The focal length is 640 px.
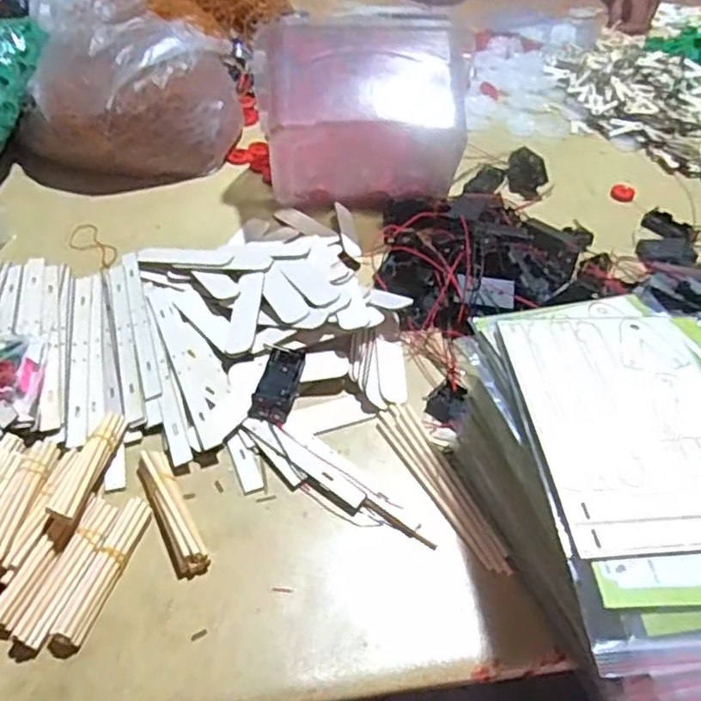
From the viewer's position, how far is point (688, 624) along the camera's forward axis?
0.33 metres

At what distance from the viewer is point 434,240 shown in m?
0.67

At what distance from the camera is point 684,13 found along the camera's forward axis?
1217 millimetres

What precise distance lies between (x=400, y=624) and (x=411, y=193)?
0.47 metres

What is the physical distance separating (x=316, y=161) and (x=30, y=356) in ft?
1.15

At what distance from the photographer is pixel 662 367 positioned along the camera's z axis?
440 millimetres

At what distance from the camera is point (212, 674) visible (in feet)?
1.34

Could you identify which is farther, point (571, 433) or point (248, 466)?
point (248, 466)

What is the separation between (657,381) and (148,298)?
452mm

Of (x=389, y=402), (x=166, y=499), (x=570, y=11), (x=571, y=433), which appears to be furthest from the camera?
(x=570, y=11)

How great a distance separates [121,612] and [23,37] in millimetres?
661

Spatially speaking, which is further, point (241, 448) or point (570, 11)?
point (570, 11)

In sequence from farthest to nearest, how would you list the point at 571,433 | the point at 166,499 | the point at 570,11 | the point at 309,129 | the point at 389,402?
the point at 570,11 → the point at 309,129 → the point at 389,402 → the point at 166,499 → the point at 571,433

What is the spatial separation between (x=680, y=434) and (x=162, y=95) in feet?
2.07

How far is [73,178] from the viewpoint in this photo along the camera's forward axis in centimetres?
73.1

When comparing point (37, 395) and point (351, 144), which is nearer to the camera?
point (37, 395)

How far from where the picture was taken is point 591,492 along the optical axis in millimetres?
369

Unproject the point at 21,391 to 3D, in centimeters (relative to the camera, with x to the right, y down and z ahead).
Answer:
(-26.4, 3.3, 51.5)

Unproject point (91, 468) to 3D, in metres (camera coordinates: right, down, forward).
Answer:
(-0.191, 0.087, 0.473)

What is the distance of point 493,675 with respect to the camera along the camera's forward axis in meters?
0.42

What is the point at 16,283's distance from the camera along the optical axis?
60.8cm

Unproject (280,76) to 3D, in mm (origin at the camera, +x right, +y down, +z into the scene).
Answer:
(-71, -278, 651)

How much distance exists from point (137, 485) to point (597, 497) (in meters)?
0.33
